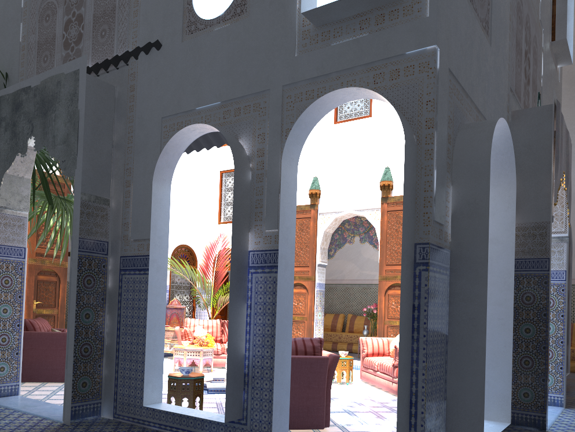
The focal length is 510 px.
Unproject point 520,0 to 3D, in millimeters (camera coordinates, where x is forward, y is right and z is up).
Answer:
(4235, 1812, 1643)

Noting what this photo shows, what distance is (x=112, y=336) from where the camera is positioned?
3.42 m

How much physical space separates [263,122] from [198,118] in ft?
1.68

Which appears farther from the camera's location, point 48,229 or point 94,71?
point 48,229

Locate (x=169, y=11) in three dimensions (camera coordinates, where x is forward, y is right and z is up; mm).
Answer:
(3521, -759, 1297)

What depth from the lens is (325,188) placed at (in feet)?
26.6

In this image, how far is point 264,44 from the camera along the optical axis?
3.01 meters

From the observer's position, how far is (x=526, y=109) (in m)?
3.87

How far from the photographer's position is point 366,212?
25.0ft

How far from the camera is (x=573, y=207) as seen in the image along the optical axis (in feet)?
26.8

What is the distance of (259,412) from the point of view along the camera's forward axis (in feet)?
8.59

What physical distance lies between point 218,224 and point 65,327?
3424 millimetres

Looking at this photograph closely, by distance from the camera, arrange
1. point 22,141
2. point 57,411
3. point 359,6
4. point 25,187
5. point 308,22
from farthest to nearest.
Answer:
point 25,187
point 22,141
point 57,411
point 308,22
point 359,6

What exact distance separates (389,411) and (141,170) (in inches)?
112

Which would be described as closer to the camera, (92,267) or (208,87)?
(208,87)

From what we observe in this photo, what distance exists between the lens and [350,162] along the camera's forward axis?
7943 millimetres

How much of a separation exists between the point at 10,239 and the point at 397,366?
3.79 m

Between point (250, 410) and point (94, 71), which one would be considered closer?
point (250, 410)

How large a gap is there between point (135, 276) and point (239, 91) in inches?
53.3

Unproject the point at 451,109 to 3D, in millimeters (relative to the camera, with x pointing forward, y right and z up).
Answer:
(2603, 806, 515)

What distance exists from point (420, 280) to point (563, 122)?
8.26 ft

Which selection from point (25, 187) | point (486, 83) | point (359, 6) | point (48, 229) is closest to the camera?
point (359, 6)

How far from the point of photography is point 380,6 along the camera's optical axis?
8.61 feet
